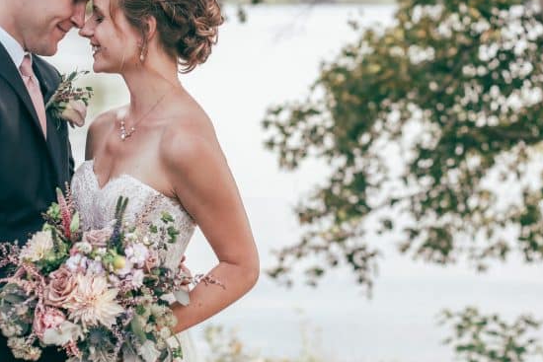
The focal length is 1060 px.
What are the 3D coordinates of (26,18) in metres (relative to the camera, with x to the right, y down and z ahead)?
(-0.77, -0.52, 3.39)

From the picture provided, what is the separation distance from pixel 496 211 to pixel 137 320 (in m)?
6.49

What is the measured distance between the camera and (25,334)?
2.91 metres

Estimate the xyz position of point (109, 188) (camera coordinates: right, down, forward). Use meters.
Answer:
(-0.49, 0.02, 3.26)

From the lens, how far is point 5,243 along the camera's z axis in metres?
2.99

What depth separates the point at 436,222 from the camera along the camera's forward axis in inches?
353

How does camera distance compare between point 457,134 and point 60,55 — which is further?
point 60,55

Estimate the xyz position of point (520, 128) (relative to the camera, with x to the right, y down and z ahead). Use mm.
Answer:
(2037, -426, 8593)

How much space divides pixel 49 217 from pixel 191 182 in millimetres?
424

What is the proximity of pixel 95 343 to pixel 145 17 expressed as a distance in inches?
40.7

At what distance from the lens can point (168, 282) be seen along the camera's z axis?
300cm

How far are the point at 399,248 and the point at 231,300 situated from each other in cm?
577

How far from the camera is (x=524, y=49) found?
27.2ft

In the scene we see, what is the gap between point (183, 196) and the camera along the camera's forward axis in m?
3.22

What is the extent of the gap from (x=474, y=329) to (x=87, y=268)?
7102 millimetres

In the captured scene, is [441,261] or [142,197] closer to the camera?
[142,197]

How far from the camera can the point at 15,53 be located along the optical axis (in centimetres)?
336

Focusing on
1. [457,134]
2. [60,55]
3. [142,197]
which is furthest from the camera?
[60,55]

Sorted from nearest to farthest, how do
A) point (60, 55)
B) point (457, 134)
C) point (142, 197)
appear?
1. point (142, 197)
2. point (457, 134)
3. point (60, 55)

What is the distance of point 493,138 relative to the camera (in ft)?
27.7

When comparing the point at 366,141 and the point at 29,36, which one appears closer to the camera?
the point at 29,36

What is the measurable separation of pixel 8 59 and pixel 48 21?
20 cm

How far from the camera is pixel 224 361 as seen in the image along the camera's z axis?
9.18 meters
